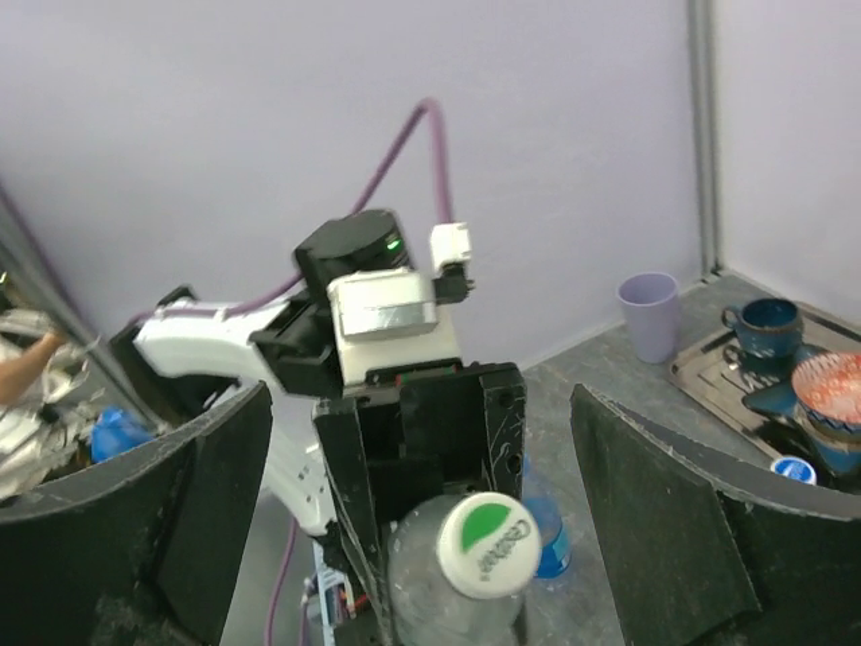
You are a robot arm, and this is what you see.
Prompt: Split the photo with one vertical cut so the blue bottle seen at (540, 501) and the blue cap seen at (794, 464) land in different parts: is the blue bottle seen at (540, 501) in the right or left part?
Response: left

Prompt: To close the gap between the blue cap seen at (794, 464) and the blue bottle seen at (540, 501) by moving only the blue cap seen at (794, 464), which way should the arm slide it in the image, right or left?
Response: left

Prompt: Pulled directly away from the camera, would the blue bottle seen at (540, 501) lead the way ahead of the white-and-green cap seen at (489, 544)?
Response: yes

